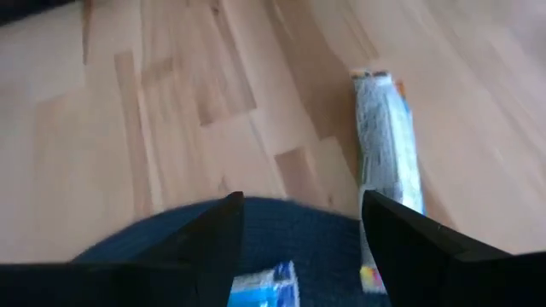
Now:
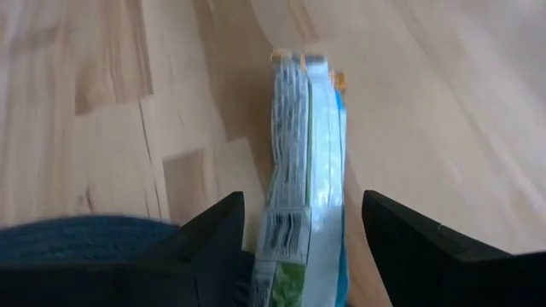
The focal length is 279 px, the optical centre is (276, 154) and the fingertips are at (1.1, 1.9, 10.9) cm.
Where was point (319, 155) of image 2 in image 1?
[400, 145]
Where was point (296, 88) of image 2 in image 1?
[375, 98]
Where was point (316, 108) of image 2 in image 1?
[393, 112]
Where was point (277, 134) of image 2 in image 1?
[364, 132]
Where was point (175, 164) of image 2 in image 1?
[284, 158]
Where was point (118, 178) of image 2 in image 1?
[243, 170]
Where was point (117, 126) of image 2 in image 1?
[234, 133]
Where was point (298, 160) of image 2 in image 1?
[386, 149]
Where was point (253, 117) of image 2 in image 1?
[337, 120]
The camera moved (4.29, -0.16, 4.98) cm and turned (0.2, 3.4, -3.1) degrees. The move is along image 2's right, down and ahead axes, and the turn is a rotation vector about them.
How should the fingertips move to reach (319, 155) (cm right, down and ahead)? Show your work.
In image 1: (400, 145)
Lens distortion: small
Without the rotation = (400, 145) rotated by (-0.2, -3.4, 3.1) degrees = (381, 152)
Disparity in x = 381 - 319 = 62 px
Pixels from centre = 381 - 276 = 105 px
Depth = (focal length × move right - pixels from centre × move ahead) / disparity = (279 × 4.29 - 105 × 4.98) / 62 = (1196.91 - 522.9) / 62 = 674.01 / 62 = 10.9 cm
Right of the camera = (x - centre x) × depth / focal length = (319 - 276) × 10.9 / 279 = 1.7 cm
Down from the camera = (y - centre y) × depth / focal length = (155 - 154) × 10.9 / 279 = 0.0 cm
From the fingertips = (right, down, depth) - fingertips = (1.7, 0.0, 10.9) - (1.1, 1.9, 10.9) = (0.6, -1.9, 0.0) cm
Between the fingers? maybe
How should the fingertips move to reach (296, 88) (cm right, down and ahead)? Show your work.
In image 1: (375, 98)
Lens distortion: small
Without the rotation = (375, 98) rotated by (-0.2, -3.4, 3.1) degrees = (359, 105)
Disparity in x = 359 - 296 = 63 px
Pixels from centre = 359 - 276 = 83 px
Depth = (focal length × move right - pixels from centre × move ahead) / disparity = (279 × 4.29 - 83 × 4.98) / 63 = (1196.91 - 413.34) / 63 = 783.57 / 63 = 12.4 cm
Right of the camera = (x - centre x) × depth / focal length = (296 - 276) × 12.4 / 279 = 0.9 cm
Down from the camera = (y - centre y) × depth / focal length = (88 - 154) × 12.4 / 279 = -2.9 cm
From the fingertips = (right, down, depth) - fingertips = (0.9, -2.9, 12.4) - (1.1, 1.9, 10.9) = (-0.2, -4.8, 1.5) cm
Between the fingers? no
